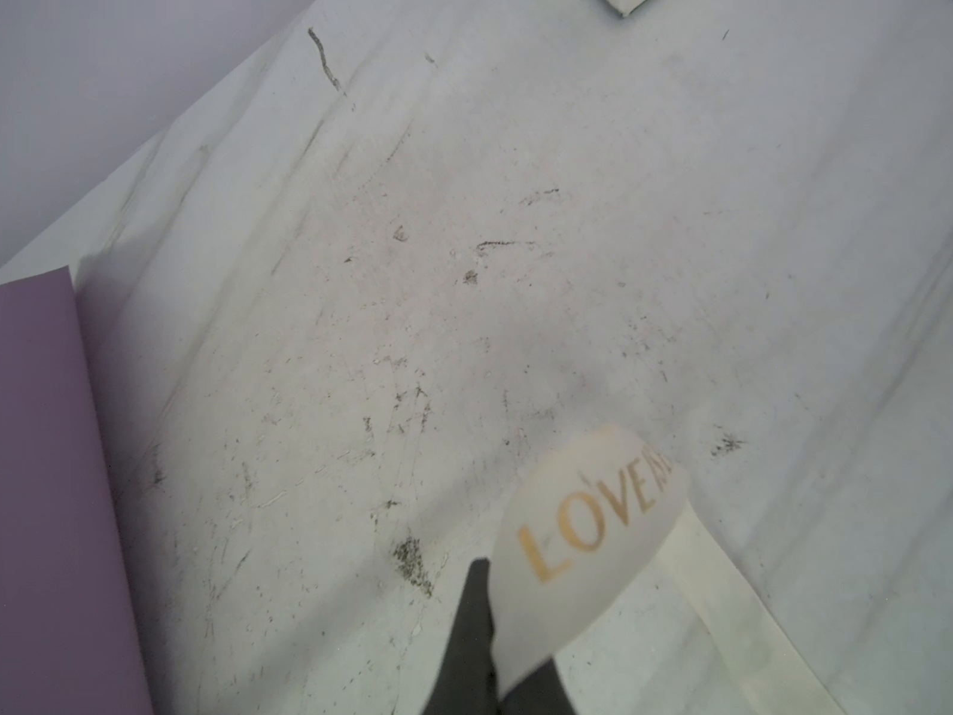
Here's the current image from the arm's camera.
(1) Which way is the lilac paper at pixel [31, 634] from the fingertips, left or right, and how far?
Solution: 21.1 cm to the left
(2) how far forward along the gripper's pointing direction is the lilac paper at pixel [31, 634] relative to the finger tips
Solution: roughly 5.1 cm
